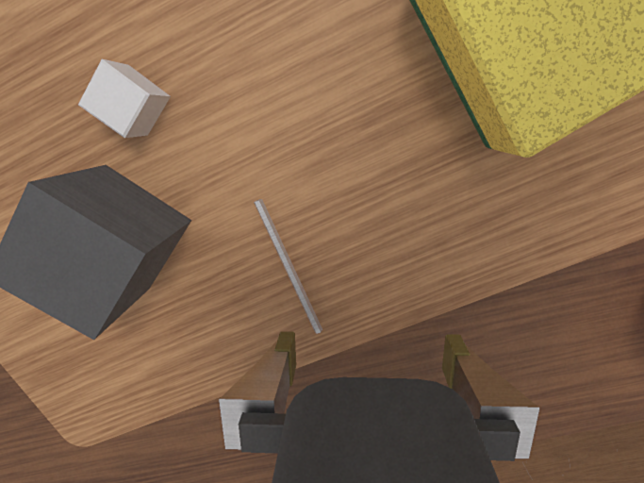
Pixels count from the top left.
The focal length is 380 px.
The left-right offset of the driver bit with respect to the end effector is 3.9 centimeters left.
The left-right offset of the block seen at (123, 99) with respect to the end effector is 9.5 centimeters left.
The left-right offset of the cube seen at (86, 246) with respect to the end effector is 10.4 centimeters left.
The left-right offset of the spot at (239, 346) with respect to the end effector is 6.6 centimeters left.
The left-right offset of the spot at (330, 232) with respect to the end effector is 1.9 centimeters left.
